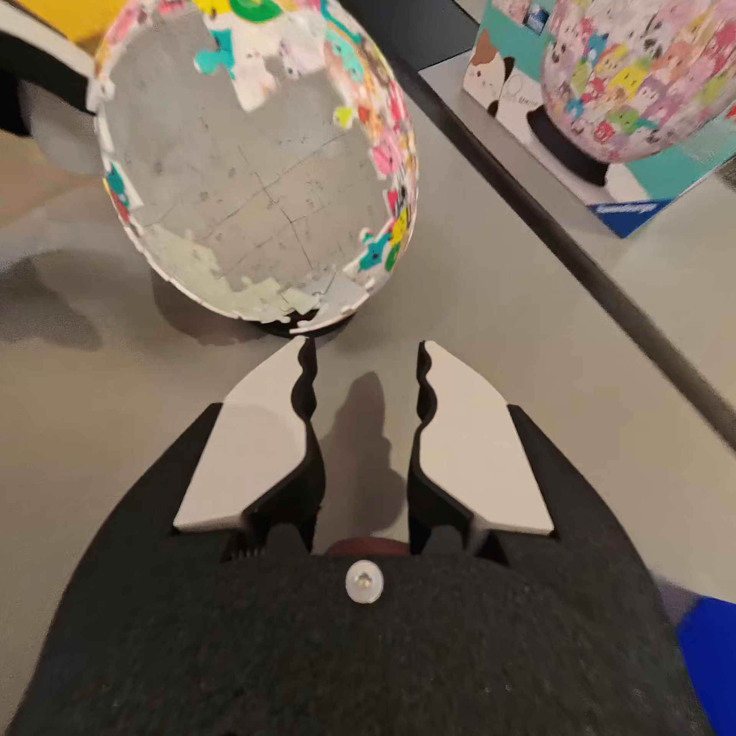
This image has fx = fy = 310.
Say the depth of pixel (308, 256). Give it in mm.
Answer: 114 millimeters
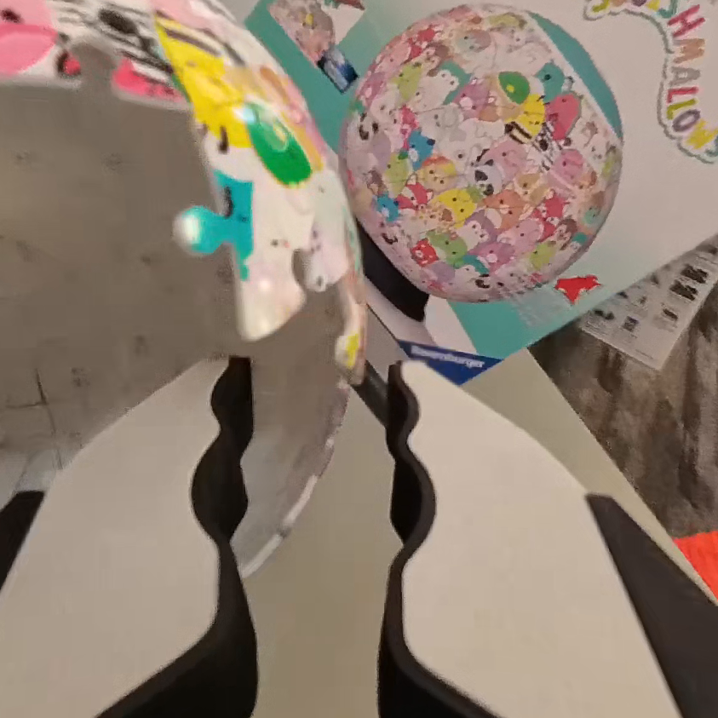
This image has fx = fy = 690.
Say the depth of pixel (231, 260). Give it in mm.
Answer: 88 millimeters
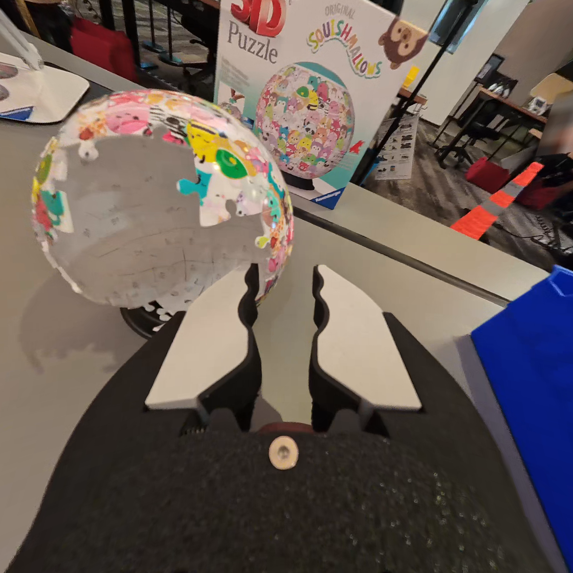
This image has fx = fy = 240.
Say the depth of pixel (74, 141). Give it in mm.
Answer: 83 millimeters
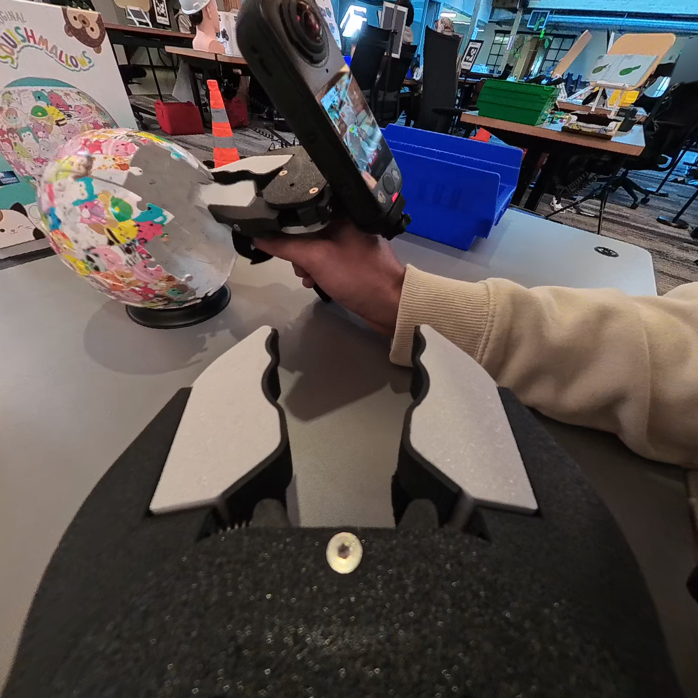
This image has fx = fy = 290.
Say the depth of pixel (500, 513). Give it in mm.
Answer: 59 millimeters
